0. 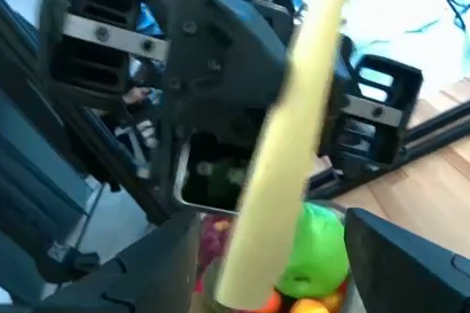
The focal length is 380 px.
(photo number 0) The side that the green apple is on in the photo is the right.
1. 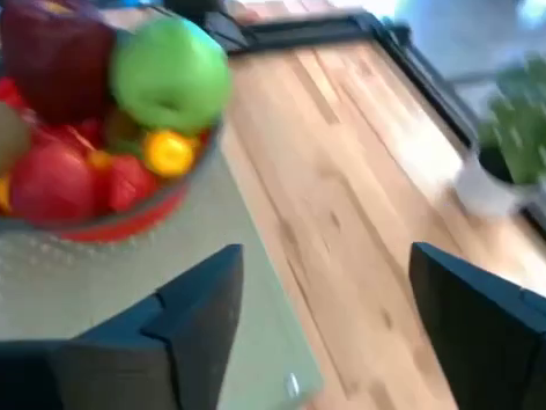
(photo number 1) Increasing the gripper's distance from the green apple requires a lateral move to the right.
